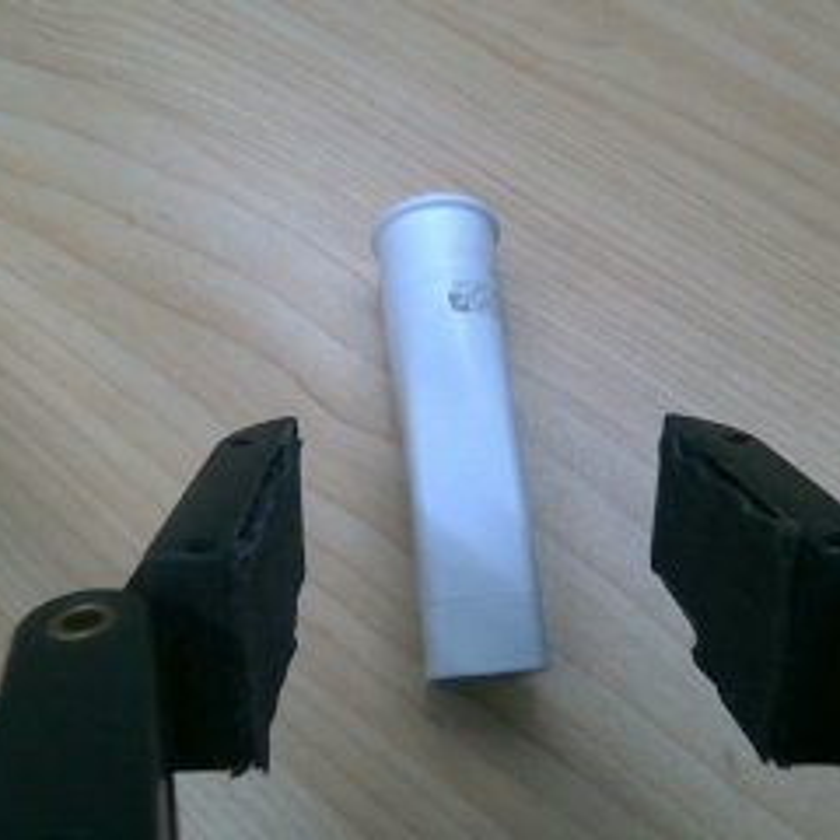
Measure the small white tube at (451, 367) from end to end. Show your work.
Real size ≈ 8.8 cm
Opposite edges: (431, 193), (488, 673)
Size in the image = √((488 - 431)² + (673 - 193)²) = 483 px
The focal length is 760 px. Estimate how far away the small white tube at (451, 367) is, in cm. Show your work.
Depth = focal length × real size / size in the image = 760 × 8.8 / 483 = 13.8 cm
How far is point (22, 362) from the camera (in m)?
0.160
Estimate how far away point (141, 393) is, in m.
0.158
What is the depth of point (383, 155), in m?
0.184
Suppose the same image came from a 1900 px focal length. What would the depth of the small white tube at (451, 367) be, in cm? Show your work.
Depth = focal length × real size / size in the image = 1900 × 8.8 / 483 = 34.6 cm
